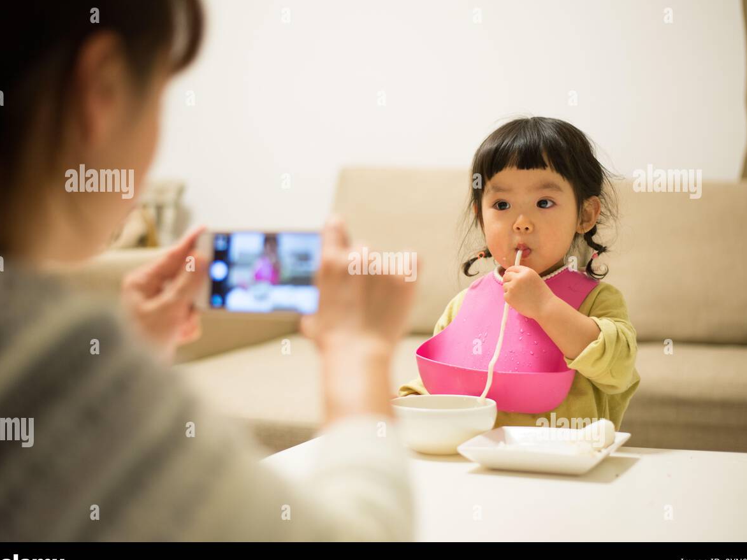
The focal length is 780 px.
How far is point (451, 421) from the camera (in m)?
0.959
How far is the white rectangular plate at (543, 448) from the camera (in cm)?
87.7
